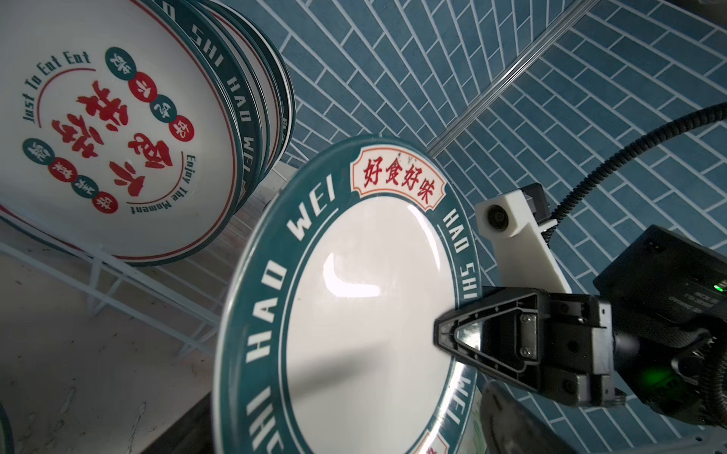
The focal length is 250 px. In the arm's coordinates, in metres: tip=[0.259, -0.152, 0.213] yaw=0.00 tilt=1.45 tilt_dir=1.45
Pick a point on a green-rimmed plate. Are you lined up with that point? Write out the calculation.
Green-rimmed plate: at (334, 375)
Going straight down, the gripper lands at: (323, 412)
Gap right in the image ~ 0.000 m
Gap up in the image ~ 0.012 m
Image right, in the arm's axes = (cos(yaw), sin(yaw)) = (cos(0.00), sin(0.00)) = (1.000, 0.000)
Image up, in the arm's axes = (-sin(yaw), cos(yaw)) = (0.000, 1.000)
Move = gap right * image right + gap up * image up = 0.000 * (1.000, 0.000) + 0.012 * (0.000, 1.000) = (0.000, 0.012) m
Goal = tip + move = (0.259, -0.152) + (0.000, 0.012) = (0.259, -0.140) m
Distance to move = sqrt(0.000**2 + 0.012**2) = 0.012 m
Lined up (within 0.02 m)? 0.012 < 0.02, so yes
